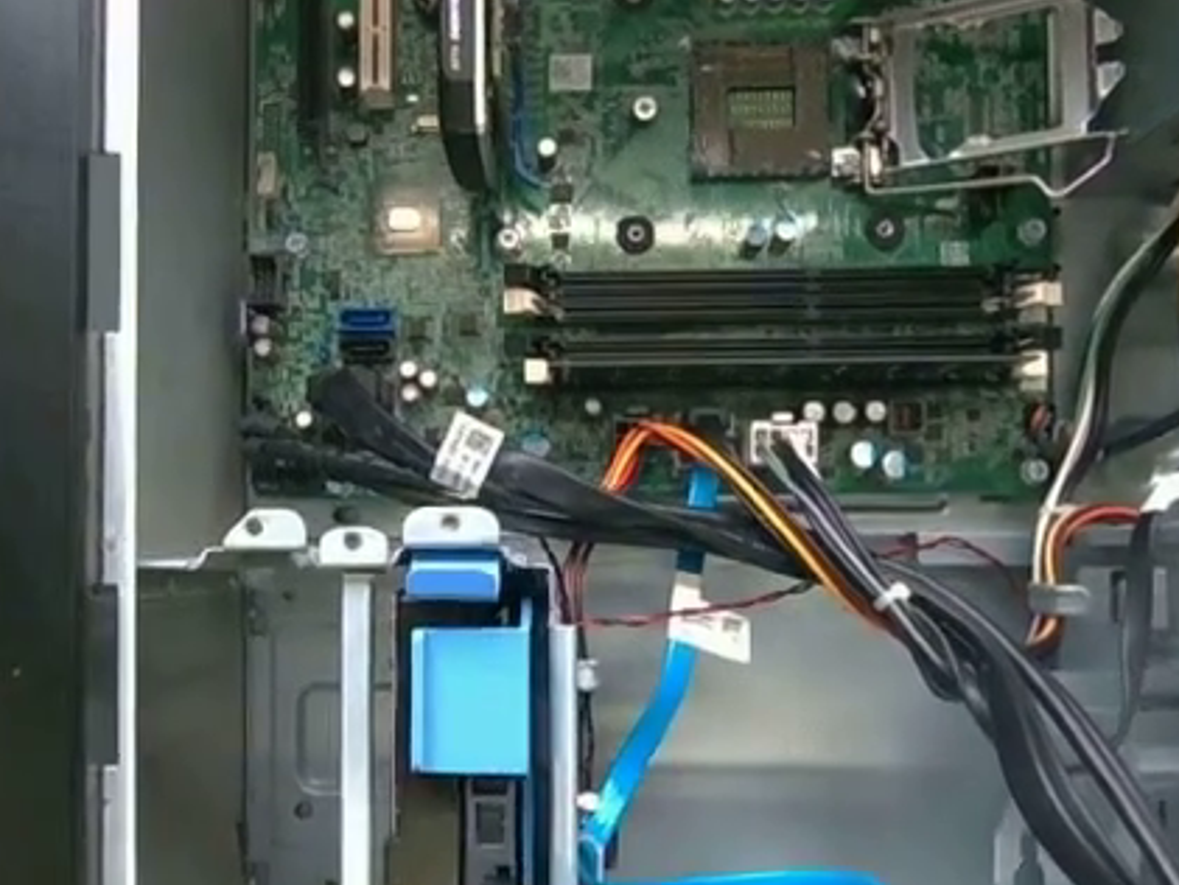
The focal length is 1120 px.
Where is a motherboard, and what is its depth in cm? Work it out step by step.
Location: (707, 169)
Endpoints: (250, 163), (1048, 179)
Size in pixels = √((1048 − 250)² + (179 − 163)²) = 798 px
Actual size ≈ 23.5 cm
Distance = focal length × actual size / size in pixels = 1120 × 23.5 / 798 = 33.0 cm
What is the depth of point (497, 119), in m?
0.30
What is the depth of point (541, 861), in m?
0.21
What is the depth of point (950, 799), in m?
0.35
